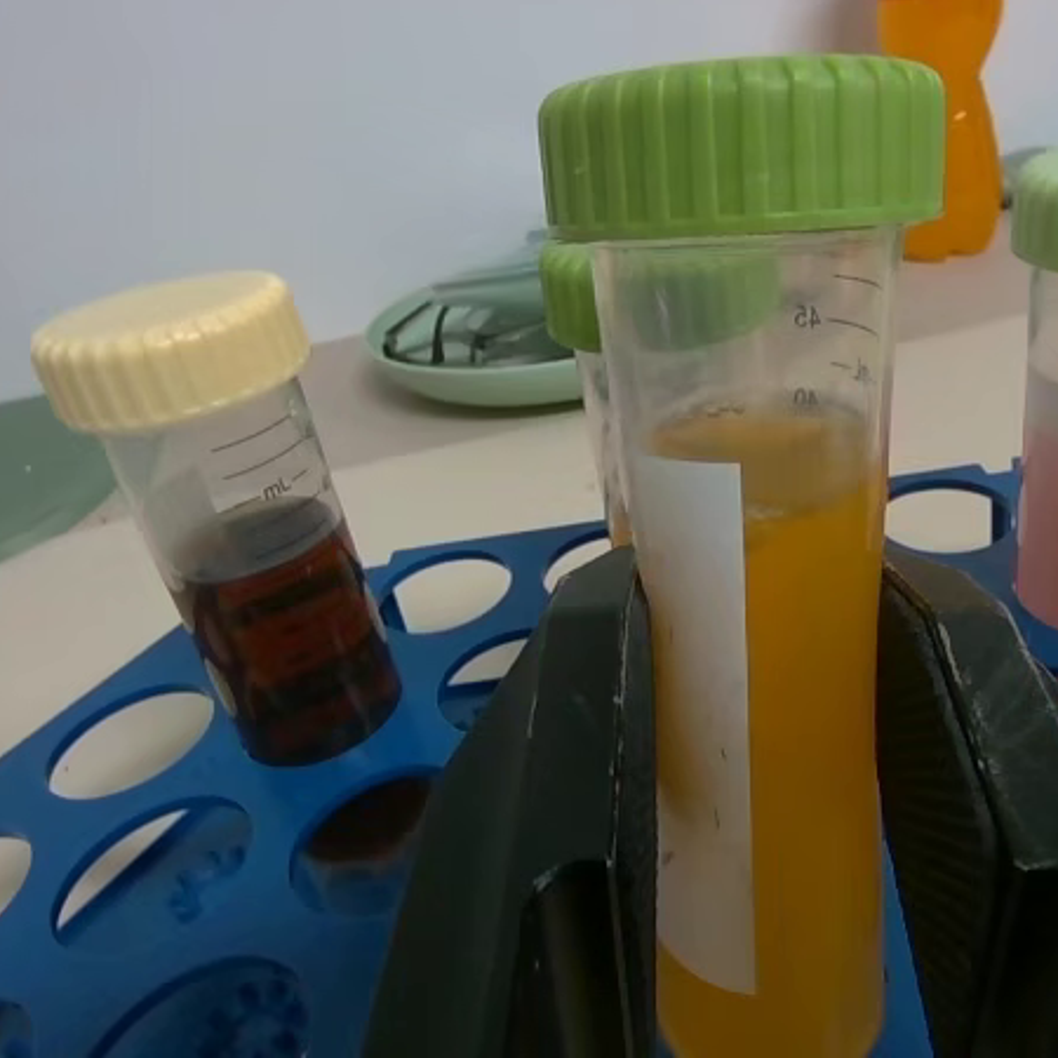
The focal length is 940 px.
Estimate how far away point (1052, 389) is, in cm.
14.0
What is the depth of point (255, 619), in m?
0.136
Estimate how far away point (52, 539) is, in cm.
33.7
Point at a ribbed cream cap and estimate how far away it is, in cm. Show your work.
Position in the image: (161, 353)
Opposite edges: (46, 389), (295, 311)
Apparent size = sqrt((295 - 46)^2 + (389 - 311)^2) = 261 px
Physical size ≈ 3.2 cm
Distance = focal length * physical size / apparent size = 940 * 3.2 / 261 = 11.5 cm
